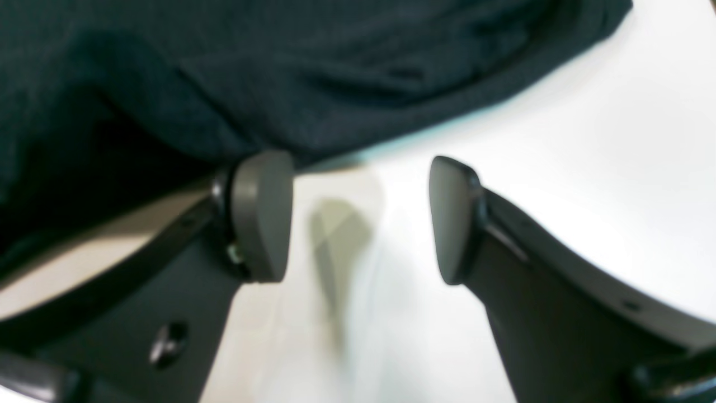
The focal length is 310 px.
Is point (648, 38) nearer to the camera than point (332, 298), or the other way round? point (332, 298)
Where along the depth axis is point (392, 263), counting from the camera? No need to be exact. approximately 13cm
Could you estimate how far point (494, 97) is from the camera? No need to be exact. approximately 14cm
